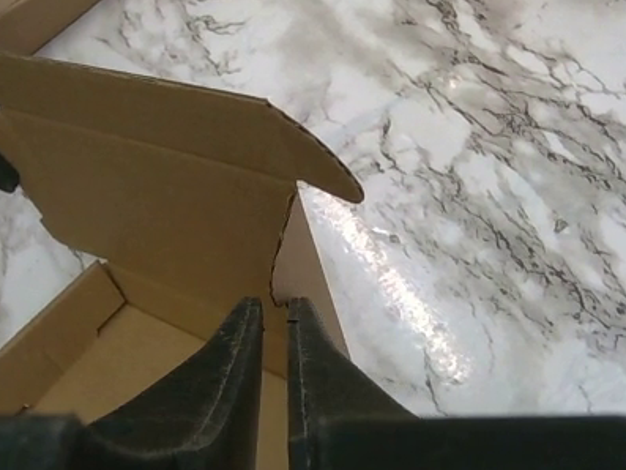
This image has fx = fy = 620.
What depth does the camera see the surface at x=114, y=380 at? (Unit: inches) Reply in plain English. 9.7 inches.
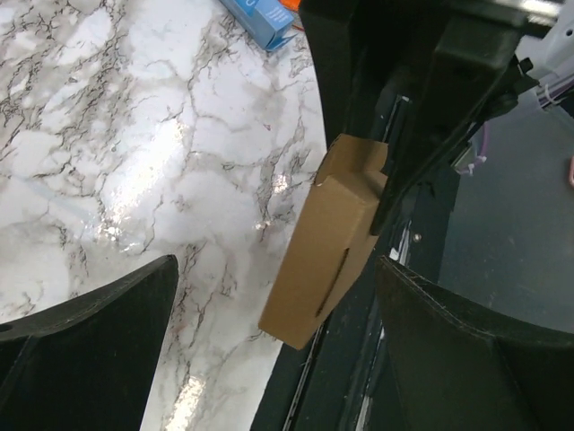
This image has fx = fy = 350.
What depth does the camera see the surface at x=238, y=382 at? (Unit: inches) Reply in plain English. 11.6 inches.
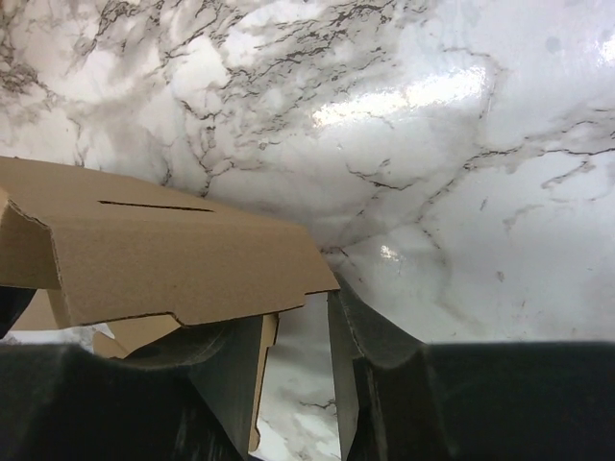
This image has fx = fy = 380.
What depth does the camera see the surface at x=542, y=49 at? (Unit: inches) Reply in plain English. 4.8 inches.
